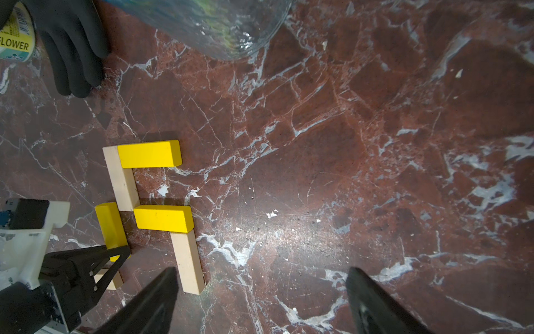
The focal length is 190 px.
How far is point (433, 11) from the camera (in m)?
0.140
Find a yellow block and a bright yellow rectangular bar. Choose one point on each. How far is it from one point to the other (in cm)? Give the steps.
Yellow block: at (158, 153), depth ≈ 23.3 cm
Bright yellow rectangular bar: at (108, 216), depth ≈ 29.0 cm
Gap across the image ≈ 13.9 cm
Depth gap = 29.0 − 23.3 = 5.7 cm
Total distance = √(gap across the image² + depth gap²) = √(13.9² + 5.7²) = 15.0 cm
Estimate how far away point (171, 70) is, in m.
0.220
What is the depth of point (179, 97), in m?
0.224
